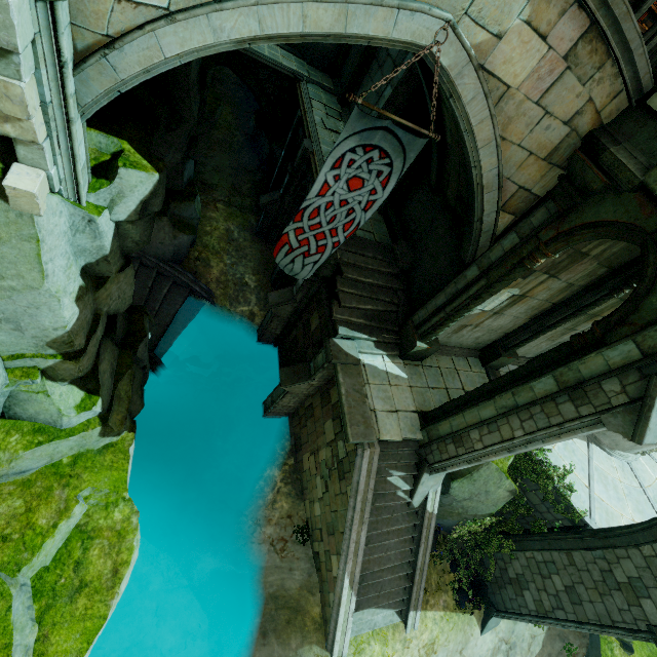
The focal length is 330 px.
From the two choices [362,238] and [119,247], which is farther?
[362,238]

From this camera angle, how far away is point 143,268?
13.1m

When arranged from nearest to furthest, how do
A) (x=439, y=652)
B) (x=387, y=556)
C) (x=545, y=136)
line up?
(x=545, y=136) → (x=387, y=556) → (x=439, y=652)

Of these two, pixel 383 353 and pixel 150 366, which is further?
pixel 150 366

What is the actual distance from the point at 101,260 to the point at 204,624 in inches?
414

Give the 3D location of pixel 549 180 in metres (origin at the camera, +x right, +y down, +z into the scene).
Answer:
(5.00, -3.35, 7.42)

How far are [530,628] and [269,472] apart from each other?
11442 millimetres

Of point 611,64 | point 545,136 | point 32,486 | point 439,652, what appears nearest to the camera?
point 611,64

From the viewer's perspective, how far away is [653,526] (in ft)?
26.6

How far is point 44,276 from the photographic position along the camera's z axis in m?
5.43

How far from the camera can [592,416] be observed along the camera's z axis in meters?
6.05

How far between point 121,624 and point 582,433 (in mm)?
12370

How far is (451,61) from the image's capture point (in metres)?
5.05

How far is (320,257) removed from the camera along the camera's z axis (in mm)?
8438

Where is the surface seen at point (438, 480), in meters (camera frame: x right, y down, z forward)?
(3.33, 4.60, 9.91)

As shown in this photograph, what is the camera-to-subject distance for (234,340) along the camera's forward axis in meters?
14.6

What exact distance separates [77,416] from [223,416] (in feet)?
19.6

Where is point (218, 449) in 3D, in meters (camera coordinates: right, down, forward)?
(-4.05, 4.43, 12.07)

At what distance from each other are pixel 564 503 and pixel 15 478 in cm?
1518

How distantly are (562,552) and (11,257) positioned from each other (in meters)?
14.8

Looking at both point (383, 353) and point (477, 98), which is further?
point (383, 353)

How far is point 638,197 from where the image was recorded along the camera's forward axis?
588cm

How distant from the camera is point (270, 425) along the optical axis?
13.3m
